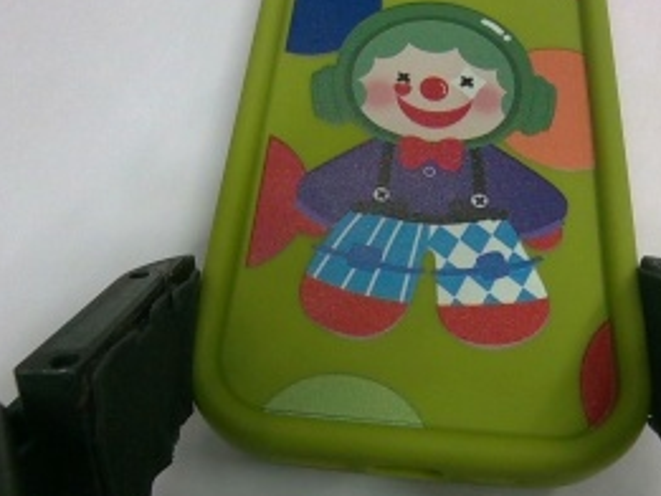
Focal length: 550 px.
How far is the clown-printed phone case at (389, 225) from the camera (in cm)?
9.2
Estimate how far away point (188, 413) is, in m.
0.083
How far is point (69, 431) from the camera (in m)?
0.061
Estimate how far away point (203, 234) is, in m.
0.122
